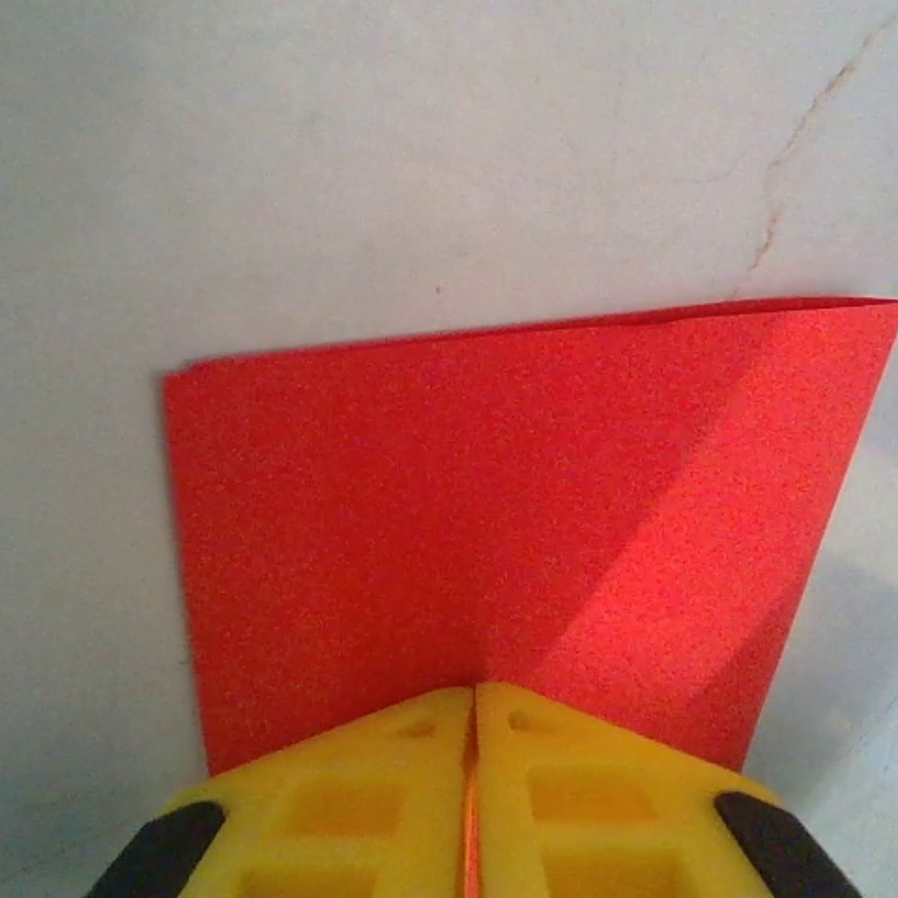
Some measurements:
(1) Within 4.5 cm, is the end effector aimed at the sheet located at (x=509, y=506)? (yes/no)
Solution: yes
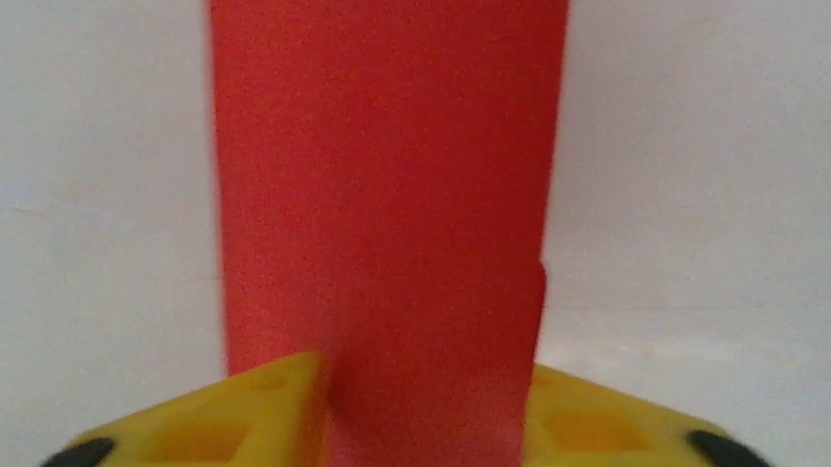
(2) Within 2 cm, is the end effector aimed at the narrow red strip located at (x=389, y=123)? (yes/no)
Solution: no
